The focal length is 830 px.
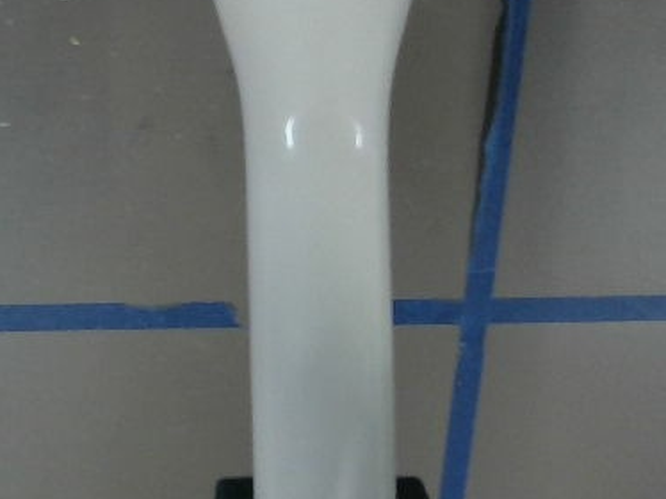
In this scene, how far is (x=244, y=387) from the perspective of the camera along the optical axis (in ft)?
0.950

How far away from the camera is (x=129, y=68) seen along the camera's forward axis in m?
0.244

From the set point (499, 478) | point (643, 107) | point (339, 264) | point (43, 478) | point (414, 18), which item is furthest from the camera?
point (499, 478)

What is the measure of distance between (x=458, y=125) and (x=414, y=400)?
100mm

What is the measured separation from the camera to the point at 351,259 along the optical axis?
0.131 metres

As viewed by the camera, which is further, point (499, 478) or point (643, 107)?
point (499, 478)

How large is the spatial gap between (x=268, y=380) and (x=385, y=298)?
0.023 meters

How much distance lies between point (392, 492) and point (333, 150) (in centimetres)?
5.7

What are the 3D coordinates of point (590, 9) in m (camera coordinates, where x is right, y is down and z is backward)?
(0.077, -0.072, -0.255)

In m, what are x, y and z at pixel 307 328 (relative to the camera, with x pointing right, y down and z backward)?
(-0.004, 0.012, -0.131)

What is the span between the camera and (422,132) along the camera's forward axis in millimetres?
262

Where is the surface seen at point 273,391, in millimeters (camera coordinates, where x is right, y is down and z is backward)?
(-10, 23, -133)

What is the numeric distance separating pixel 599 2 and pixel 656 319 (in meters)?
0.114

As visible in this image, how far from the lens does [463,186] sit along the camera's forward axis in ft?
0.890

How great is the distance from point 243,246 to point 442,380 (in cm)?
8.8

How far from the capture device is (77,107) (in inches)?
9.69

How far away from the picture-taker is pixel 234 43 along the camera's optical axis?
132 mm

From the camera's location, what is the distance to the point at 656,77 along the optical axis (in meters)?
0.267

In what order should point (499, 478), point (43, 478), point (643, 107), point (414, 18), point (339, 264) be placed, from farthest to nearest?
1. point (499, 478)
2. point (43, 478)
3. point (643, 107)
4. point (414, 18)
5. point (339, 264)

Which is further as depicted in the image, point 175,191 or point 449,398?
point 449,398

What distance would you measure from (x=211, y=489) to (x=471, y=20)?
186 millimetres

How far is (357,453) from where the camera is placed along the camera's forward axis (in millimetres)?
132

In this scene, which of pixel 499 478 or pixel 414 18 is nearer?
pixel 414 18
